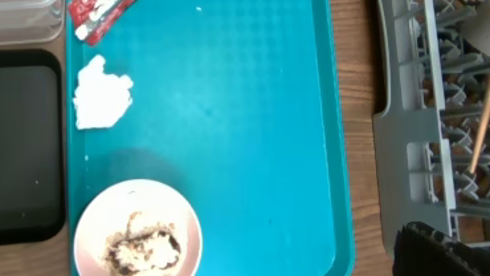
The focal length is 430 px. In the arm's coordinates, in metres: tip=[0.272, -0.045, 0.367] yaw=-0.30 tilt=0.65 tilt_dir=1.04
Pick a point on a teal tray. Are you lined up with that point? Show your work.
Teal tray: pixel (227, 132)
Spot straight below the gripper: (130, 180)
Gap right in the picture ≈ 0.107 m
Gap up in the picture ≈ 0.052 m
Picture right, in the arm's axes = (cos(yaw), sin(yaw)) = (cos(-0.30), sin(-0.30)) = (0.955, -0.296)
Picture up, in the arm's axes = (-sin(yaw), cos(yaw)) = (0.296, 0.955)
Move = gap right × picture right + gap up × picture up = 0.107 × (0.955, -0.296) + 0.052 × (0.296, 0.955) = (0.118, 0.018) m
New position = tip + move = (0.272, -0.045) + (0.118, 0.018) = (0.390, -0.027) m
Length of the move = √(0.118² + 0.018²) = 0.119 m
Lined up (within 0.02 m)? 0.119 ≥ 0.02, so no
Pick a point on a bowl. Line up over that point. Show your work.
Bowl: pixel (145, 197)
Spot straight below the gripper: (130, 180)
Gap right in the picture ≈ 0.016 m
Gap up in the picture ≈ -0.017 m
Picture right, in the arm's axes = (cos(yaw), sin(yaw)) = (cos(-0.30), sin(-0.30)) = (0.955, -0.296)
Picture up, in the arm's axes = (-sin(yaw), cos(yaw)) = (0.296, 0.955)
Move = gap right × picture right + gap up × picture up = 0.016 × (0.955, -0.296) + (-0.017) × (0.296, 0.955) = (0.010, -0.021) m
New position = tip + move = (0.272, -0.045) + (0.010, -0.021) = (0.282, -0.066) m
Length of the move = √(0.010² + (-0.021)²) = 0.023 m
Lined up already (within 0.02 m)? 0.023 ≥ 0.02, so no
